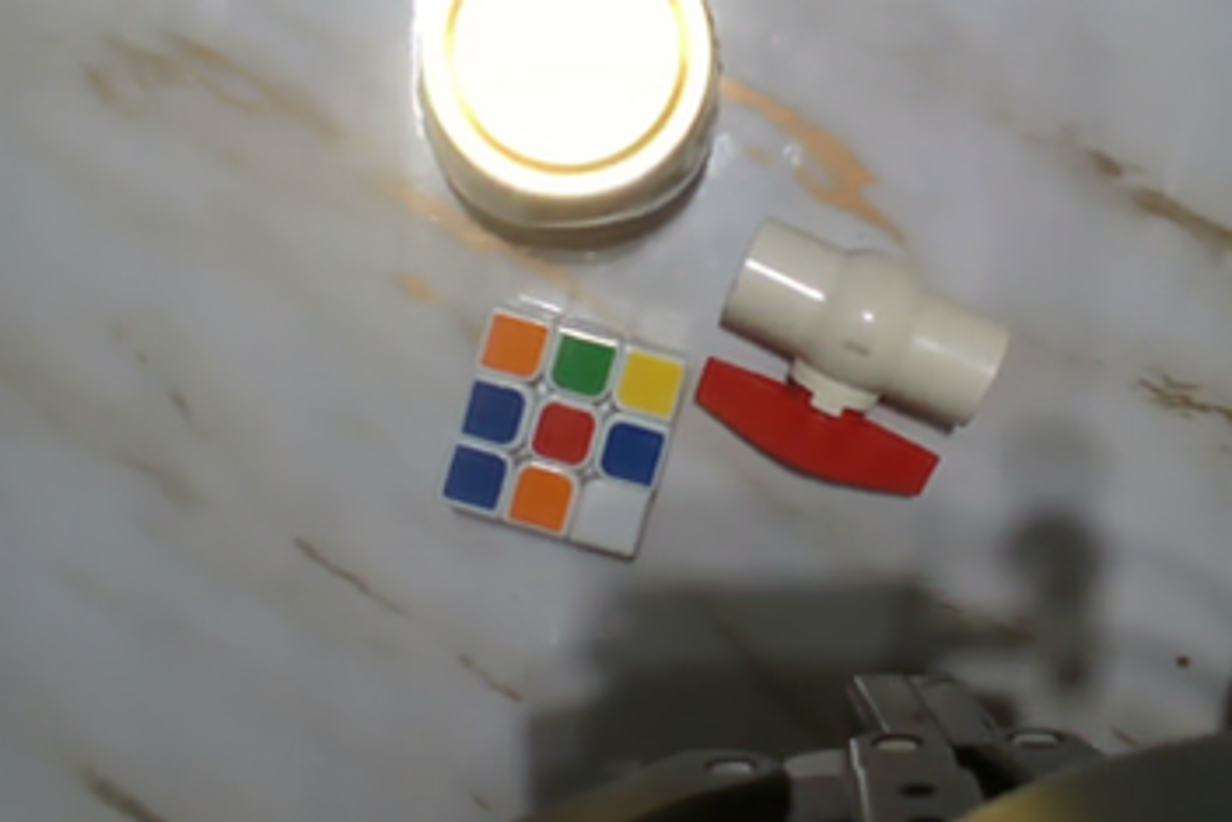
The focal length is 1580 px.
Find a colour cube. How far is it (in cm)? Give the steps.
Position in the image: (582, 393)
Endpoints: (535, 528), (596, 327)
Span in the image = sqrt((596 - 535)**2 + (528 - 327)**2) = 210 px
Real span ~ 5.6 cm
Depth = focal length * real span / span in the image = 1580 * 5.6 / 210 = 42.1 cm
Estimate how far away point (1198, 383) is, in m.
0.474
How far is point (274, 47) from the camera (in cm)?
46.2
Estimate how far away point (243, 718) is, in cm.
47.1
